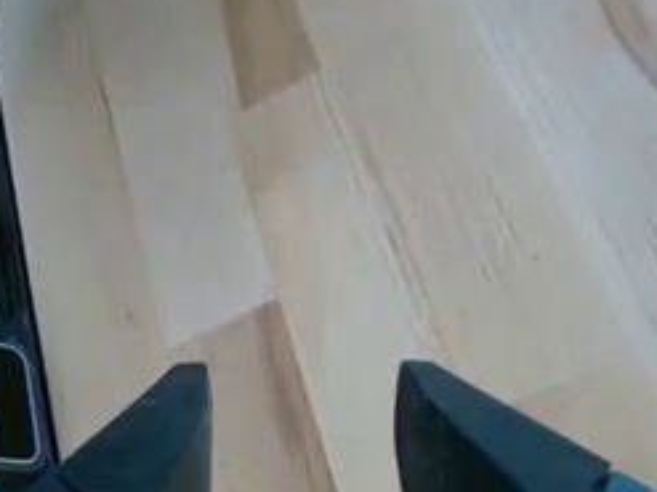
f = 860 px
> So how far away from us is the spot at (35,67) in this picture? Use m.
Maybe 0.349 m.
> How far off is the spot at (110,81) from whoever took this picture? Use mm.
Close to 330 mm.
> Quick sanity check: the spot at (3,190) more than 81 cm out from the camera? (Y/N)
N
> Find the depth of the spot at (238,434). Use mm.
265 mm from the camera.
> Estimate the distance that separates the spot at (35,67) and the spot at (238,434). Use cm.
The distance is about 18.3 cm.
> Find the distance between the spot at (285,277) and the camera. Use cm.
Looks like 27.5 cm.
